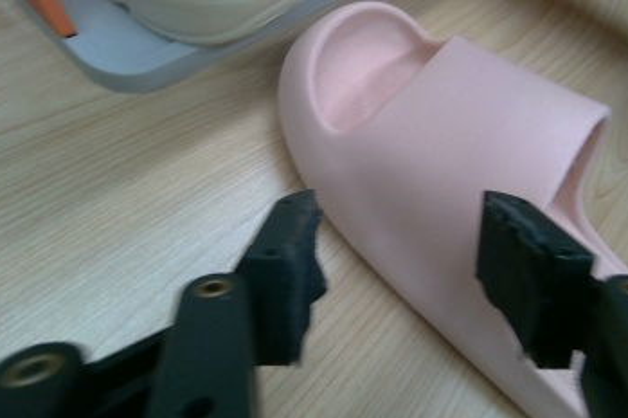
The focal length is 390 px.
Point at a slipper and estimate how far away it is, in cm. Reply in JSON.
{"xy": [425, 125], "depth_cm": 15.2}
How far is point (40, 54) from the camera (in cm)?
17.2
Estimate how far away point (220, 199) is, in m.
0.172
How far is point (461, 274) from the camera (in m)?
0.148
